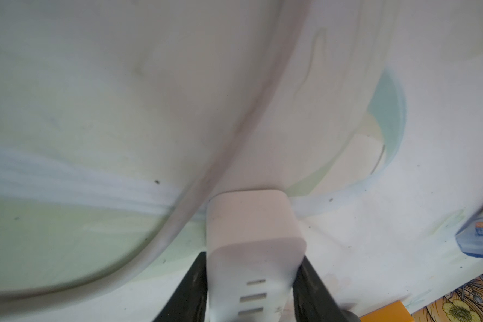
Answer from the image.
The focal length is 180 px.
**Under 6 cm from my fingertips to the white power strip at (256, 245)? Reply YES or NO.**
YES

